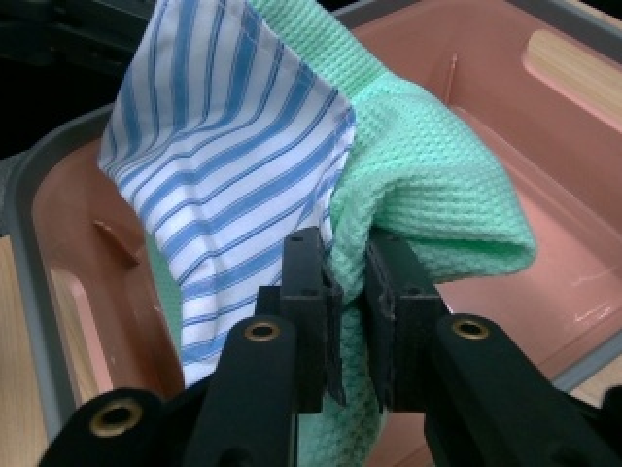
Is the spot at (x=39, y=318) farther from the camera than the pink basin floor located at (x=576, y=242), or is it the other way around? -> the pink basin floor located at (x=576, y=242)
how far away is the green cloth located at (x=426, y=183) from the camera in this shot
Report lengths in centimeters. No need to be exact. -> It's about 8 cm away.
Can you tell how far the striped cloth located at (x=226, y=154) is from the camera, in centimeters? No need to be exact. -> 11 cm from the camera.
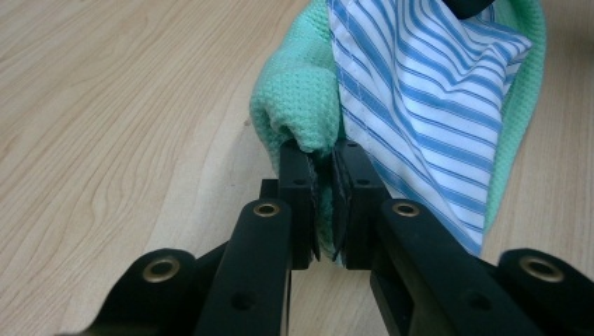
Is the table located at (x=125, y=105) farther from the camera than the striped cloth located at (x=427, y=90), or is it the other way around? -> the table
how far away is the green cloth located at (x=293, y=105) from the camera in this shot
Report lengths in centimeters. No need to be exact. -> It's about 10 cm away.
Can you tell how far the spot at (x=399, y=59) is from the camera, in centimeters? No need to be exact. -> 13 cm from the camera.
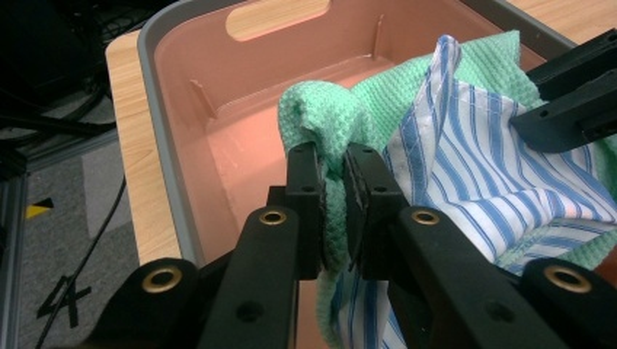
Is the spot at (x=80, y=320) farther from the camera than the green waffle-weave cloth located at (x=342, y=109), or is it the other way around? -> the spot at (x=80, y=320)
how far away is the blue-and-white striped cloth located at (x=482, y=175) from the camera in this shot
Report lengths in centimeters. No need to be exact. -> It's about 12 cm away.
Can you tell how far the spot at (x=115, y=261) is from the camera, in centimeters? No need to be exact. -> 87 cm from the camera.
